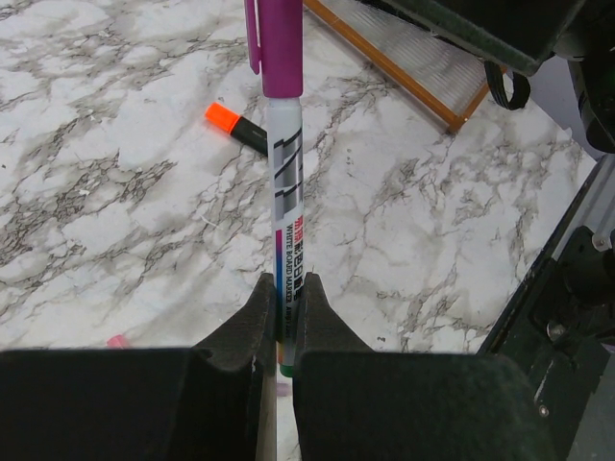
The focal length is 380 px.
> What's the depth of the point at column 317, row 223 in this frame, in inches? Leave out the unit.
16.7
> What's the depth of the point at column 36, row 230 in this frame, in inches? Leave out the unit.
13.1
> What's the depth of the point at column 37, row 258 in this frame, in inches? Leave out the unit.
12.8
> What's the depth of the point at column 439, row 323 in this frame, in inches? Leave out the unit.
16.7
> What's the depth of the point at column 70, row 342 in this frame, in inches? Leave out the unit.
12.2
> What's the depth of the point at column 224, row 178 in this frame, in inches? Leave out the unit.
16.1
